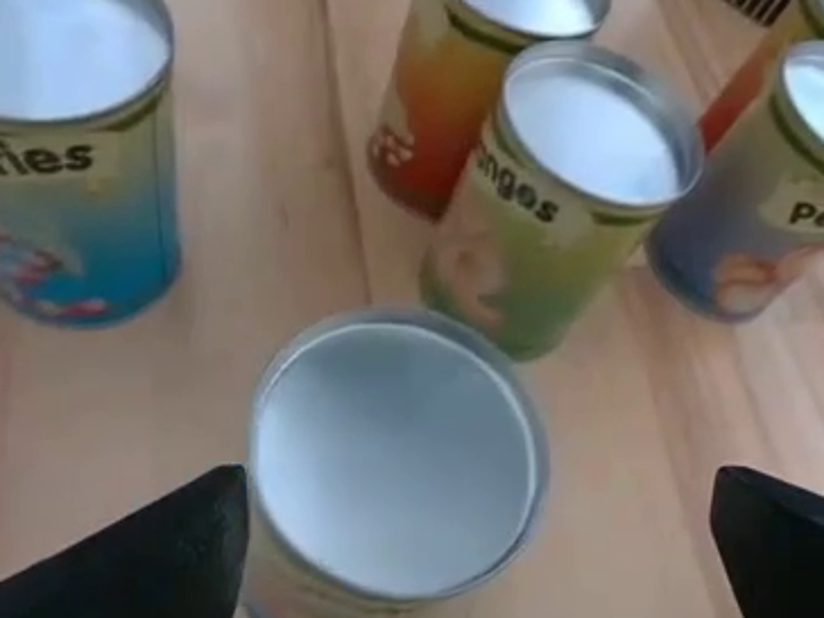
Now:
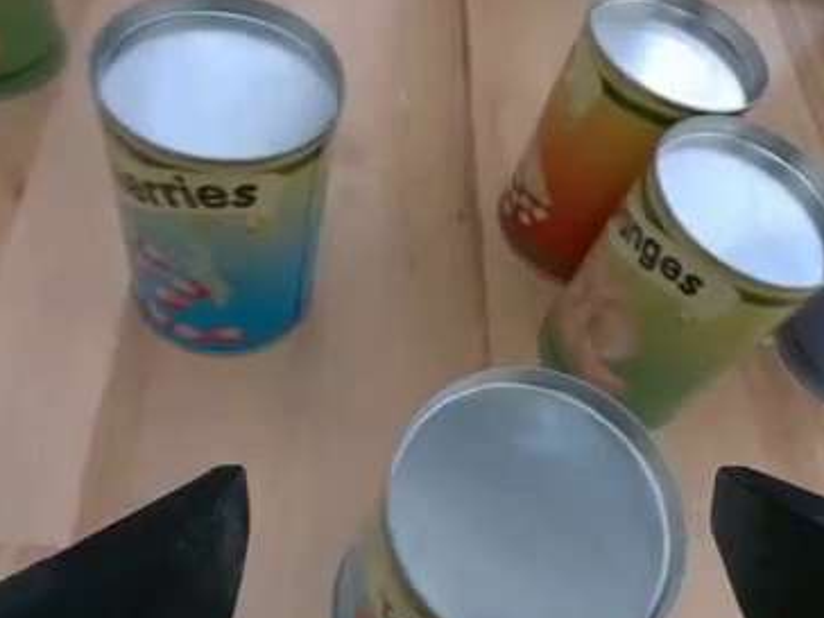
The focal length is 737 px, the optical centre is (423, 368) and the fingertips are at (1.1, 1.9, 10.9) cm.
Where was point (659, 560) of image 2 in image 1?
[526, 474]
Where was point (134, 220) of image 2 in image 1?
out of view
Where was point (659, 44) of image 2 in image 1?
out of view
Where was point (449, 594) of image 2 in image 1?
[323, 538]
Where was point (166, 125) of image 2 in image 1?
out of view
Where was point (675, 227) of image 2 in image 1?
[526, 155]
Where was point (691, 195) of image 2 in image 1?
[539, 122]
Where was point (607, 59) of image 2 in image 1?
out of view
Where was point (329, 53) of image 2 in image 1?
out of view
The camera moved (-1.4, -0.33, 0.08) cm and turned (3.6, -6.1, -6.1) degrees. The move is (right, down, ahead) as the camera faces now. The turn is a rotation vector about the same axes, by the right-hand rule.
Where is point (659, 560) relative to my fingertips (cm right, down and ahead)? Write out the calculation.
Match in image 1: (526, 474)
Lens distortion: small
With the camera's turn undone = (526, 474) rotated by (-3.6, 6.1, 6.1) degrees = (594, 539)
Disparity in x = 594 − 659 = -65 px
Pixels from centre = 594 − 423 = 171 px
Depth = (focal length × move right − pixels from centre × move ahead) ÷ disparity = (737 × (-1.4) − 171 × 0.08) ÷ (-65) = (-1031.8 − 13.68) ÷ (-65) = -1045.48 ÷ (-65) = 16.1 cm
Right of the camera = (x − centre x) × depth ÷ focal length = (659 − 423) × 16.1 ÷ 737 = 5.2 cm
Down from the camera = (y − centre y) × depth ÷ focal length = (560 − 368) × 16.1 ÷ 737 = 4.2 cm
Offset = (right, down, depth) − fingertips = (5.2, 4.2, 16.1) − (1.1, 1.9, 10.9) = (4.1, 2.3, 5.2) cm
Is that point where the fingertips would close? no
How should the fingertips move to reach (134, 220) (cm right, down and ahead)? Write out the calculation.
Match in image 1: out of view, so can't triangulate
Depth by eye ≈ 21.7 cm
Right of the camera = (x − centre x) × depth ÷ focal length = (134 − 423) × 21.7 ÷ 737 = -8.5 cm
Down from the camera = (y − centre y) × depth ÷ focal length = (220 − 368) × 21.7 ÷ 737 = -4.4 cm
Offset = (right, down, depth) − fingertips = (-8.5, -4.4, 21.7) − (1.1, 1.9, 10.9) = (-9.6, -6.3, 10.8) cm
Is that point where the fingertips would close? no
